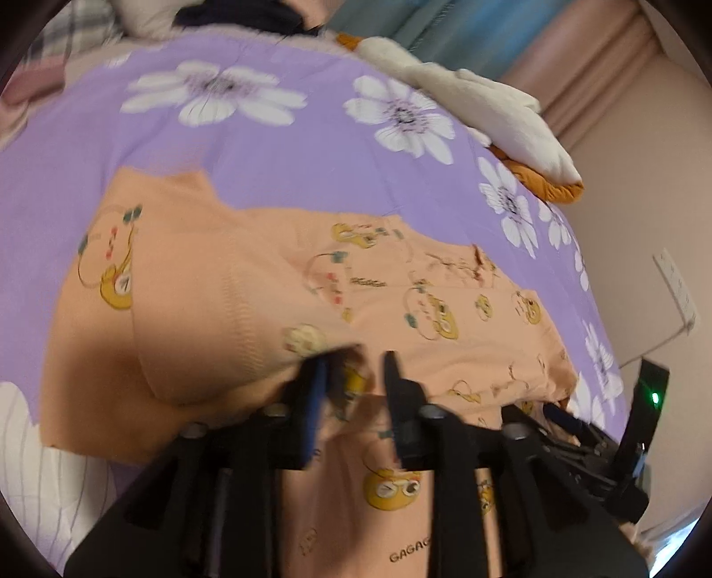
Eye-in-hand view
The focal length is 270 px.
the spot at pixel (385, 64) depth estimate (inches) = 22.6
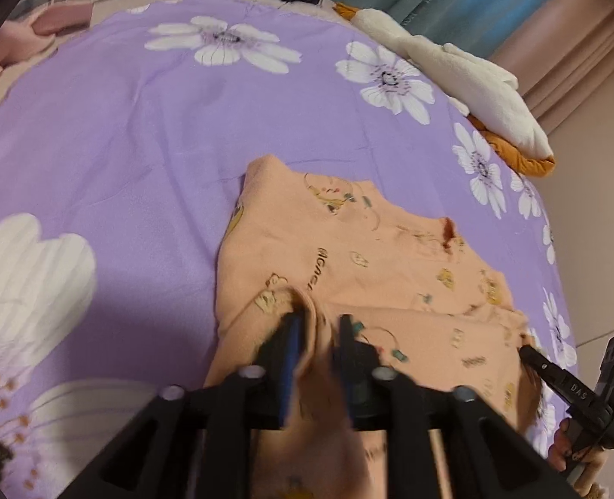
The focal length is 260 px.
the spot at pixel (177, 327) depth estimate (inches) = 4.1
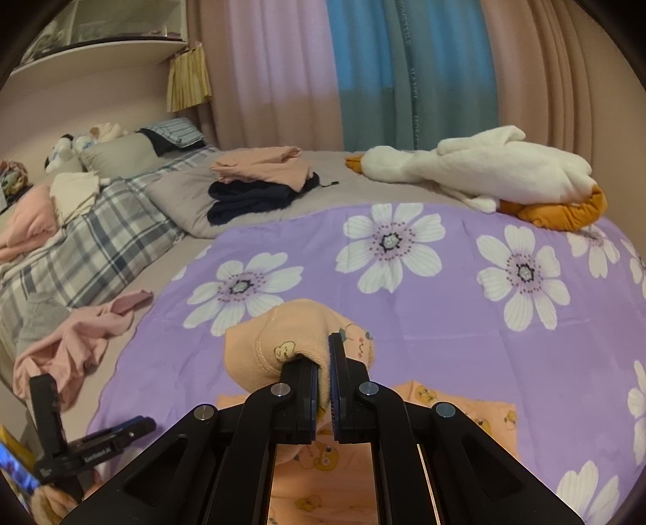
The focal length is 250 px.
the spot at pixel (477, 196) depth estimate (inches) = 21.0
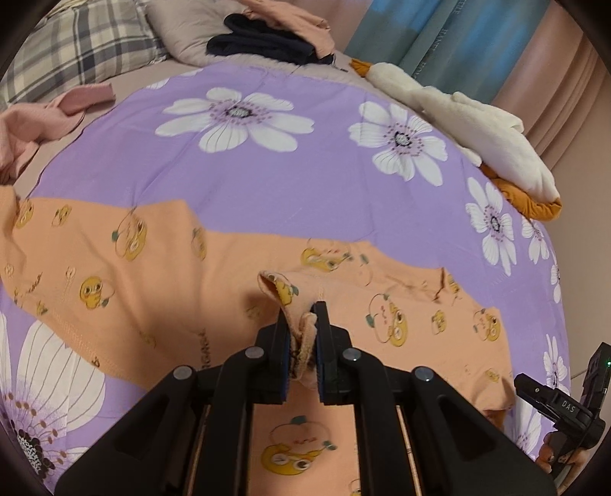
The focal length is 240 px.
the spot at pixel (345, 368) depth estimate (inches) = 2.8
